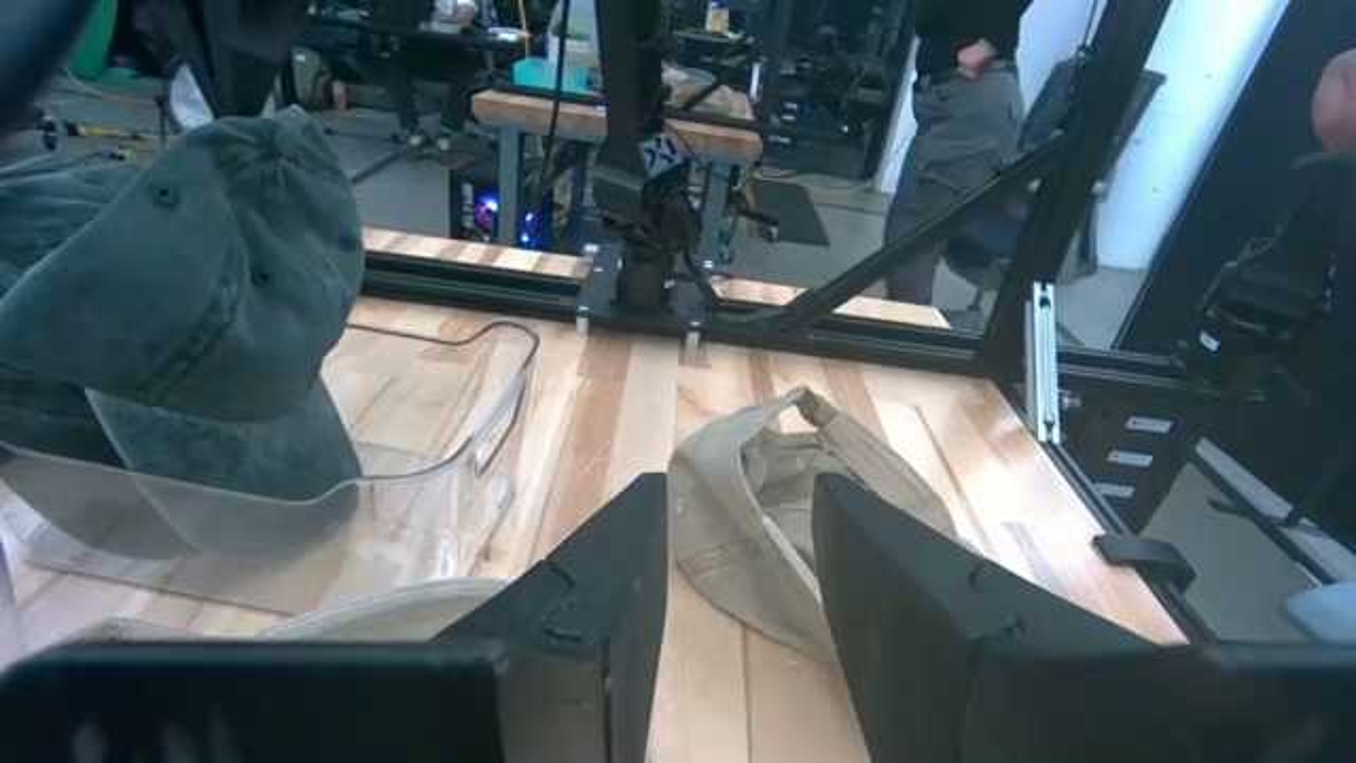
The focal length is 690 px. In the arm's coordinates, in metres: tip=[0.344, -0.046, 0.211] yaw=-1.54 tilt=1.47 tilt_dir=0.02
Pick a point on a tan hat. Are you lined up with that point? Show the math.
Tan hat: at (727, 539)
Where the gripper would land, going straight down: below the image
Offset right in the image ≈ 0.032 m
Offset up in the image ≈ 0.220 m
Image right, in the arm's axes = (cos(yaw), sin(yaw)) = (cos(-1.54), sin(-1.54)) = (0.031, -1.000)
Image up, in the arm's axes = (-sin(yaw), cos(yaw)) = (1.000, 0.031)
Move = offset right × image right + offset up × image up = 0.032 × (0.031, -1.000) + 0.220 × (1.000, 0.031) = (0.221, -0.025) m
New position = tip + move = (0.344, -0.046) + (0.221, -0.025) = (0.565, -0.071) m
Length of the move = √(0.221² + (-0.025)²) = 0.222 m
Lined up (within 0.02 m)? 0.222 ≥ 0.02, so no
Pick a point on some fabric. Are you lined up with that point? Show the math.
Fabric: at (181, 263)
Where the gripper would land, going straight down: below the image
Offset right in the image ≈ -0.212 m
Offset up in the image ≈ 0.179 m
Image right, in the arm's axes = (cos(yaw), sin(yaw)) = (cos(-1.54), sin(-1.54)) = (0.031, -1.000)
Image up, in the arm's axes = (-sin(yaw), cos(yaw)) = (1.000, 0.031)
Move = offset right × image right + offset up × image up = -0.212 × (0.031, -1.000) + 0.179 × (1.000, 0.031) = (0.172, 0.218) m
New position = tip + move = (0.344, -0.046) + (0.172, 0.218) = (0.516, 0.172) m
Length of the move = √(0.172² + 0.218²) = 0.278 m
Lined up (within 0.02 m)? 0.278 ≥ 0.02, so no
